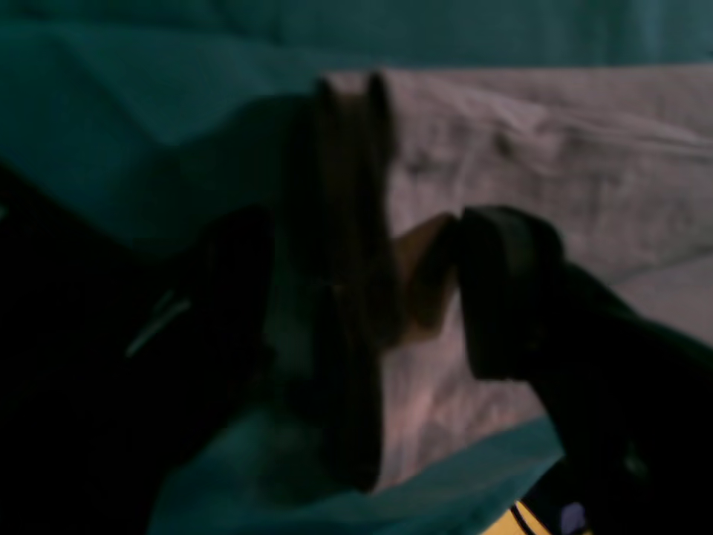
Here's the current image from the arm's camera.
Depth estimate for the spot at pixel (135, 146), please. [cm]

10.1 centimetres

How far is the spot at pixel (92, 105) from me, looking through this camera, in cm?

9.6 centimetres

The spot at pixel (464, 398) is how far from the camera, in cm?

13.3 centimetres

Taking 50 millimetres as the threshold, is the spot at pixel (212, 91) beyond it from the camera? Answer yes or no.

Yes

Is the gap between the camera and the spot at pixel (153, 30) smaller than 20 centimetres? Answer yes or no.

Yes

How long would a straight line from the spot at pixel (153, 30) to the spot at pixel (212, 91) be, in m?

0.017 metres

